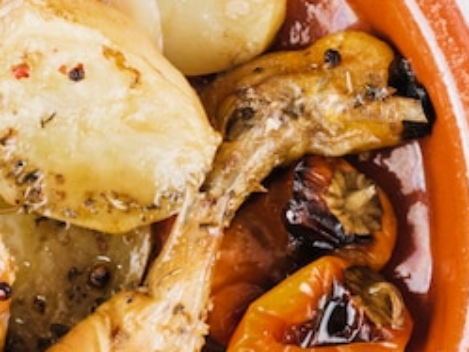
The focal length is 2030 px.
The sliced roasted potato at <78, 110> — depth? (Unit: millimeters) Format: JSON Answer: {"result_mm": 454}
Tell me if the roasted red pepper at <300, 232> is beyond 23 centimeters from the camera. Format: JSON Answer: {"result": true}
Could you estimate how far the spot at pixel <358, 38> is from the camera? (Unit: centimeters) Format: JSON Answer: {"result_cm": 49}
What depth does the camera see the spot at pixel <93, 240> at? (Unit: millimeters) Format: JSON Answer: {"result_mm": 479}
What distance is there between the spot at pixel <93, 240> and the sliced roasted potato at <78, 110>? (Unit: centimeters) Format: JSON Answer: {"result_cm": 4}
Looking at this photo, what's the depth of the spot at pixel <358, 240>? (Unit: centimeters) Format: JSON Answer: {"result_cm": 48}
